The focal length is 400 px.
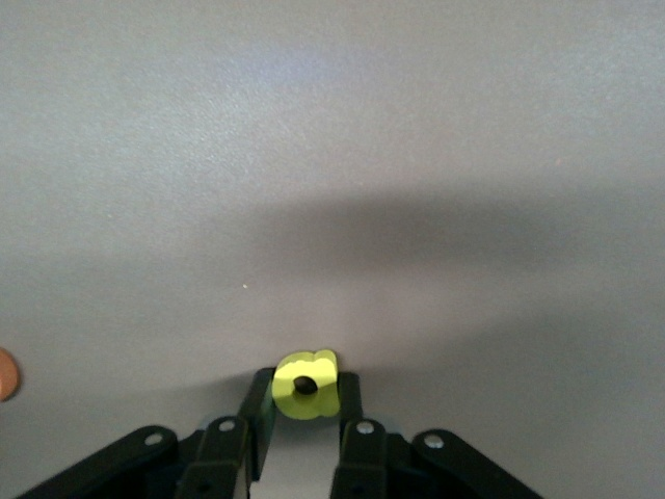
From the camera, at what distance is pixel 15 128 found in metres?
0.144

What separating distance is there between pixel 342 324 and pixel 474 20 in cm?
11.6

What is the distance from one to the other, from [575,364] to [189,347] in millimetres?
150

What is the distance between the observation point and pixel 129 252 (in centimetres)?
15.1

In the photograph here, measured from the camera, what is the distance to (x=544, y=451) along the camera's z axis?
6.32 inches

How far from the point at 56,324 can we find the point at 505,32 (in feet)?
0.647

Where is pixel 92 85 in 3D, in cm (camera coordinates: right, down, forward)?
(-8.6, -5.9, 14.1)

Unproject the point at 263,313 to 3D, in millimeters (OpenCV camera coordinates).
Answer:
(-27, 24, 154)

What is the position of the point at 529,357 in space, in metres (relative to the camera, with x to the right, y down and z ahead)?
(0.075, 0.041, 0.154)

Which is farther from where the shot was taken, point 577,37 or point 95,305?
point 95,305

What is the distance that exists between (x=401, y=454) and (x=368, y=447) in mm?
11

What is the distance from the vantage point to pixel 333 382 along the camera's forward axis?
14.6 centimetres

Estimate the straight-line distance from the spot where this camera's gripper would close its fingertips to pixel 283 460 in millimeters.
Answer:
28

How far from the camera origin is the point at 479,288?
0.150m

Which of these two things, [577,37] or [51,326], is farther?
[51,326]

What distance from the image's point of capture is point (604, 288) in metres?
0.148

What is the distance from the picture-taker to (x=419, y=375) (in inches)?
6.16

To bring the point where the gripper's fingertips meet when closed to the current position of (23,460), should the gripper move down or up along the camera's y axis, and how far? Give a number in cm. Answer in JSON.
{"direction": "down", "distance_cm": 2.8}

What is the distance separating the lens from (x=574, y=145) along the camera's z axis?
0.459 ft

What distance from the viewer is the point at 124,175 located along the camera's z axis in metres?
0.146

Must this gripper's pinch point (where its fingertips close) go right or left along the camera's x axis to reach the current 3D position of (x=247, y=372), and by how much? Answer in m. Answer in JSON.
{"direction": "left", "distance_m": 0.024}

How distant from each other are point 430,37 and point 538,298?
10.1 cm

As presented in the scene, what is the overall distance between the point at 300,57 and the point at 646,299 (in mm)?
154

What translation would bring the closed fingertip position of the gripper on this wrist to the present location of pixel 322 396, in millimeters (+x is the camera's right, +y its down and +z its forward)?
(6, -6, -17)
